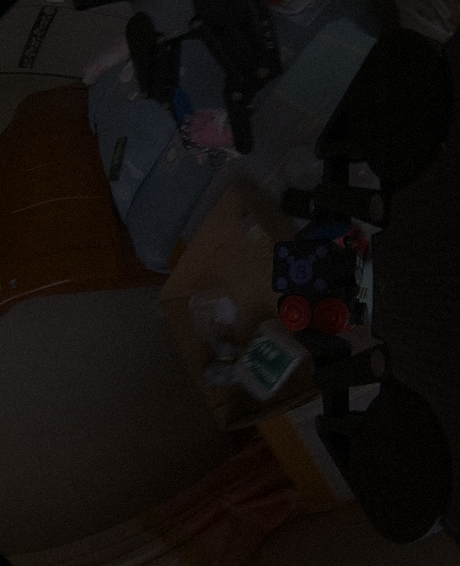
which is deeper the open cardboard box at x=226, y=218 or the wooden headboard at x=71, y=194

the wooden headboard

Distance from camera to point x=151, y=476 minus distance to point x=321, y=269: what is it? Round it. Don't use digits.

fifty-one centimetres

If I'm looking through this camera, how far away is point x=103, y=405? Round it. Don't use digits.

sixty-nine centimetres

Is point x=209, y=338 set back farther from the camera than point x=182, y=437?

no

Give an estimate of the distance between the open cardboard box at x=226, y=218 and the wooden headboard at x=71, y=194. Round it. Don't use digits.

eighty-three centimetres

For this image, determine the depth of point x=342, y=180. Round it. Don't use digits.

nine centimetres

